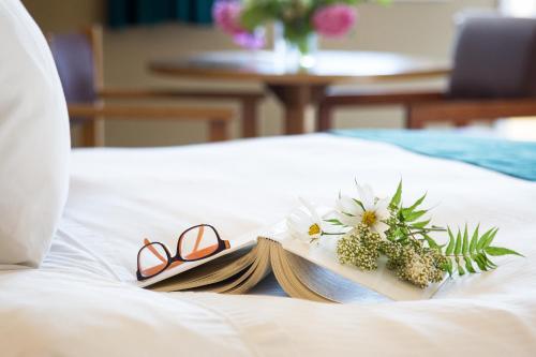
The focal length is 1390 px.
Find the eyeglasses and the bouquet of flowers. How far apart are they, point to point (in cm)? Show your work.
Eyeglasses: pixel (185, 251), depth: about 205.1 cm
Bouquet of flowers: pixel (397, 238), depth: about 183.9 cm
Offset across the image: about 29.4 cm
Depth offset = 205.1 - 183.9 = 21.2 cm
Total distance = sqrt(offset across the image^2 + depth offset^2) = sqrt(29.4^2 + 21.2^2) = 36.2 cm
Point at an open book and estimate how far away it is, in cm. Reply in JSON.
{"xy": [287, 270], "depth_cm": 186.0}
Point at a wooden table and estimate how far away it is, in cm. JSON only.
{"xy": [295, 78], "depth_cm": 433.6}
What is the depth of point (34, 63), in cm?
197.1
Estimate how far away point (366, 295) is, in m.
1.868
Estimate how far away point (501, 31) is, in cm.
496.0
